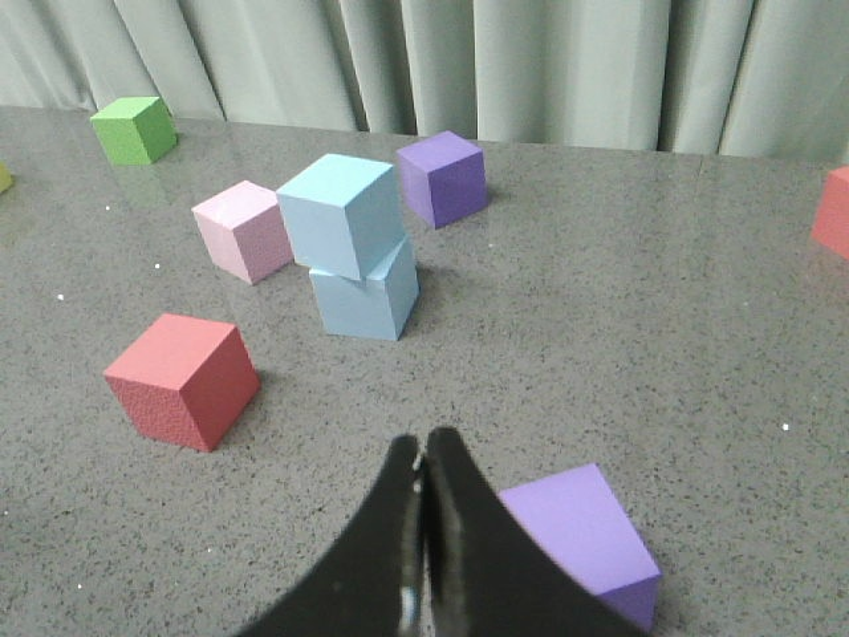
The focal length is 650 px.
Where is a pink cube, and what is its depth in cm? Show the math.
Pixel: (240, 222)
Opposite edges: (228, 188), (263, 277)
Size in pixels = √((263 - 228)² + (277 - 188)²) = 96 px
Actual size ≈ 8.6 cm
Depth = focal length × actual size / size in pixels = 650 × 8.6 / 96 = 58.2 cm
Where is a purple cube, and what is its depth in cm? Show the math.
Pixel: (443, 178)
Opposite edges: (429, 138), (459, 218)
Size in pixels = √((459 - 429)² + (218 - 138)²) = 85 px
Actual size ≈ 8.0 cm
Depth = focal length × actual size / size in pixels = 650 × 8.0 / 85 = 61.2 cm
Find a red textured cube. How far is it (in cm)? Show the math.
Pixel: (183, 381)
Opposite edges: (138, 430), (238, 331)
Size in pixels = √((238 - 138)² + (430 - 331)²) = 141 px
Actual size ≈ 9.5 cm
Depth = focal length × actual size / size in pixels = 650 × 9.5 / 141 = 43.8 cm
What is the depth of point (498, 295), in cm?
52.4
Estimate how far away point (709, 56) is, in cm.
60.6
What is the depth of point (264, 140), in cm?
80.8
